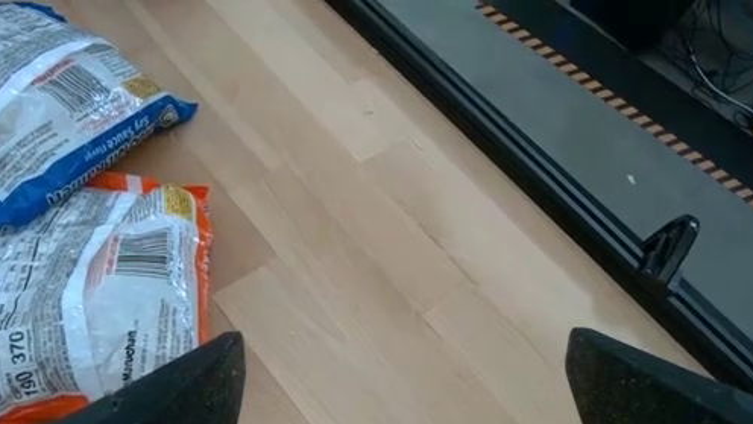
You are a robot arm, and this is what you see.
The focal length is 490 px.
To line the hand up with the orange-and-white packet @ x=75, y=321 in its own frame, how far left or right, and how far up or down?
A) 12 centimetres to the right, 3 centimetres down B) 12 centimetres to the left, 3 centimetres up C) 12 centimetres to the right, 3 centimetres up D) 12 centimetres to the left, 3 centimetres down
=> D)
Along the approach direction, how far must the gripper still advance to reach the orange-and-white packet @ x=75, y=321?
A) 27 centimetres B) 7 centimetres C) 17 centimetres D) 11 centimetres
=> B)
